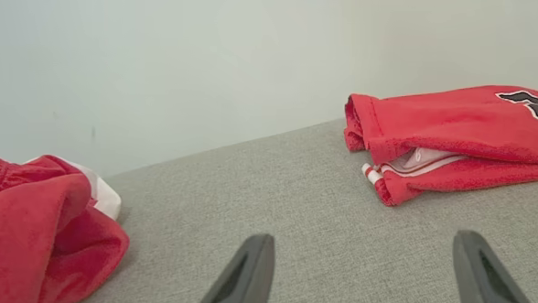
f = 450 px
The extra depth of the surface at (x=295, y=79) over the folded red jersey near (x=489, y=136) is 0.336 m.
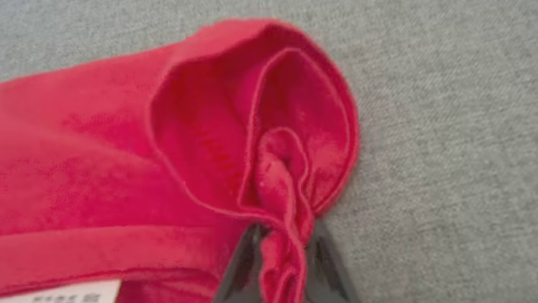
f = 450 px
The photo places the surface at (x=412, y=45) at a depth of 0.117 m.
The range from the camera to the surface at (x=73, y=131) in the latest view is 0.121 m.
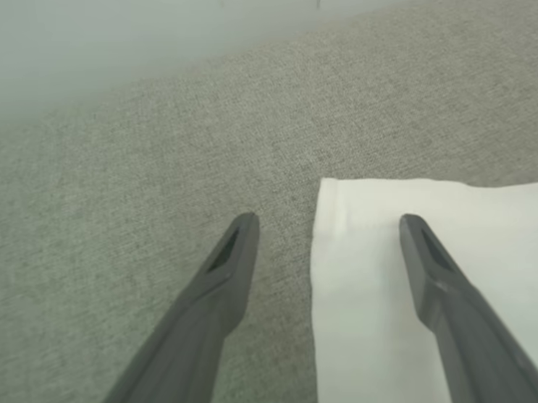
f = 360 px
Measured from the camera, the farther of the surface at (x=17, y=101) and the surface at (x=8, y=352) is the surface at (x=17, y=101).
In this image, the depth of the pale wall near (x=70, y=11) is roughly 0.263 m.
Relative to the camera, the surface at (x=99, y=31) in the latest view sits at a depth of 0.281 m.
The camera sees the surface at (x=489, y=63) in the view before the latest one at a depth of 0.108 m.
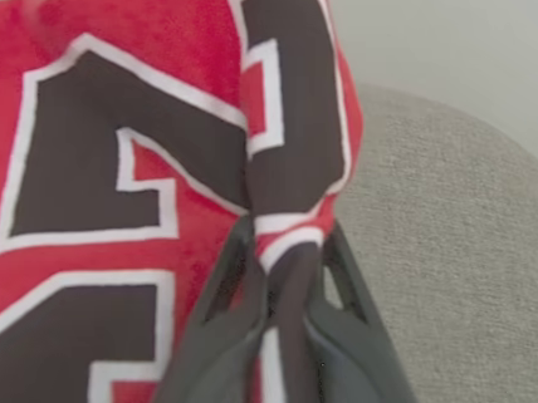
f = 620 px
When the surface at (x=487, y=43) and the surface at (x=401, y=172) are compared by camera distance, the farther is the surface at (x=487, y=43).
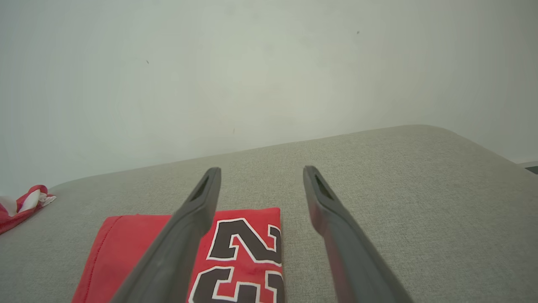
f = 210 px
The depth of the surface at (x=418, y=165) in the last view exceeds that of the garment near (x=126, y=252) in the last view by 0.092 m.
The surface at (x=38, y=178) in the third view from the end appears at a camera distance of 0.147 m.
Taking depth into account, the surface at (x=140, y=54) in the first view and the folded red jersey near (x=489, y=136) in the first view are 0.460 m apart.
